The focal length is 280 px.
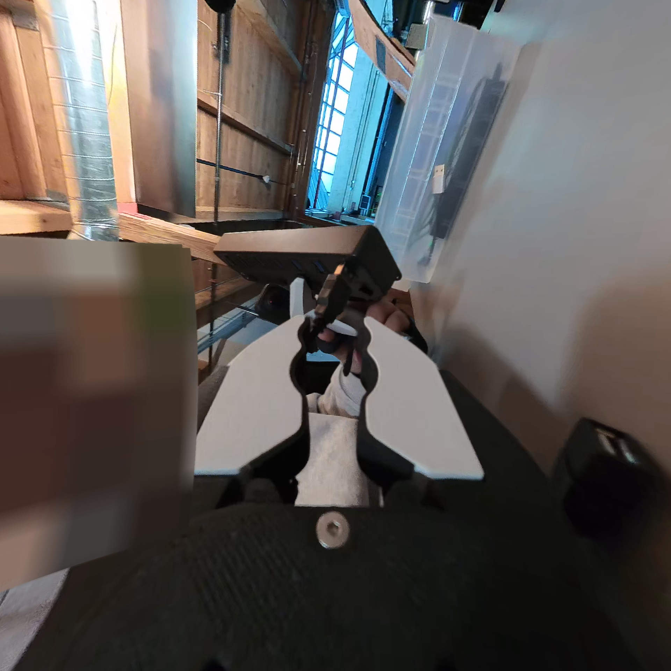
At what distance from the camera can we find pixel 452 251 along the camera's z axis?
34.1 centimetres

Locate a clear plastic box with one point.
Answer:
(454, 145)

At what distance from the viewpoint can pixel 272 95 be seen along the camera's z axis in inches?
191.41

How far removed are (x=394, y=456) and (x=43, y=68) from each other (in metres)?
3.174

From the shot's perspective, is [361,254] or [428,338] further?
[428,338]

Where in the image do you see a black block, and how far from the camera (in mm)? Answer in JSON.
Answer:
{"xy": [610, 479], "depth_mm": 71}

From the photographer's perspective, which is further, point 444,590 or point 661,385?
point 661,385

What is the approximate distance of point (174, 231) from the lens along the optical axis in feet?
7.057

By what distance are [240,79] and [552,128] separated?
5349 mm

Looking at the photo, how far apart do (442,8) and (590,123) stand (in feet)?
18.609

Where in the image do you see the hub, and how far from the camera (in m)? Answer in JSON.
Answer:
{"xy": [309, 254], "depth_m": 0.176}

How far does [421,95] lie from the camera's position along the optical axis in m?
0.320

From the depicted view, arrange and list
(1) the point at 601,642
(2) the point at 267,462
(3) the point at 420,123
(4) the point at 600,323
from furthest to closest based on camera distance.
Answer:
(3) the point at 420,123 > (4) the point at 600,323 > (2) the point at 267,462 > (1) the point at 601,642

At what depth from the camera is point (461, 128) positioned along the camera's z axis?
33.4cm

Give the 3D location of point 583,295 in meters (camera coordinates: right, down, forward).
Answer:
(0.096, -0.015, 0.109)

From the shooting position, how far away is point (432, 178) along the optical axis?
36.5 centimetres

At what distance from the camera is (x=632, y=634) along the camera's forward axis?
0.064 m

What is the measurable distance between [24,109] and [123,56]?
762 millimetres

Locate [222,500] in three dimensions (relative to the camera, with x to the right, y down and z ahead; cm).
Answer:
(-2.4, 3.4, 5.9)

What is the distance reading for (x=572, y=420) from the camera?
9.7 cm

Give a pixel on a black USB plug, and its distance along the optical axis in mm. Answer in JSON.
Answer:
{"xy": [332, 294], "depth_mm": 159}
